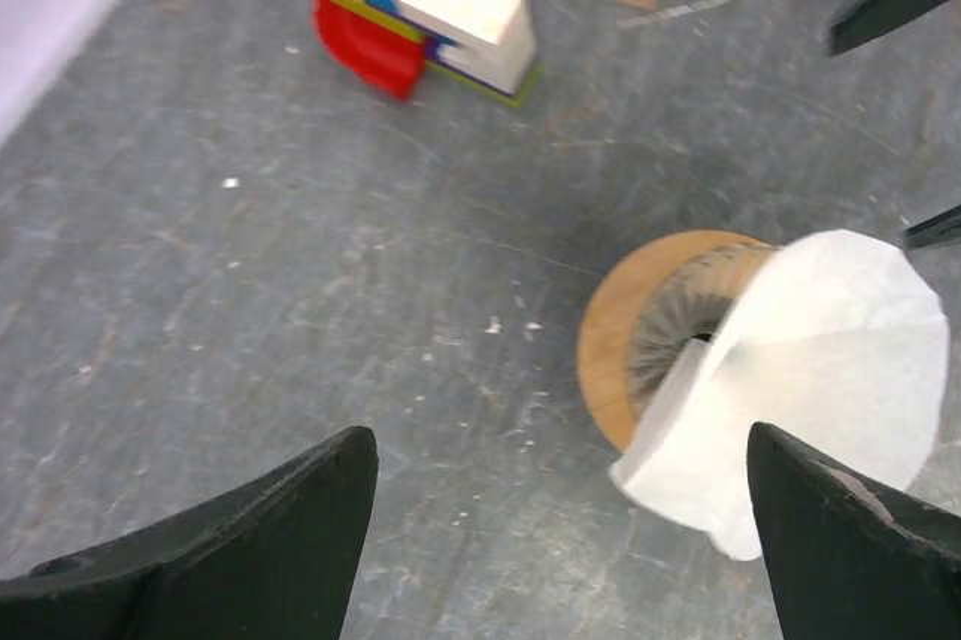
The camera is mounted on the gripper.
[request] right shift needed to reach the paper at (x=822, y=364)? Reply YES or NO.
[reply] YES
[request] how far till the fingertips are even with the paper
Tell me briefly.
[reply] 5.0 centimetres along the approach axis.
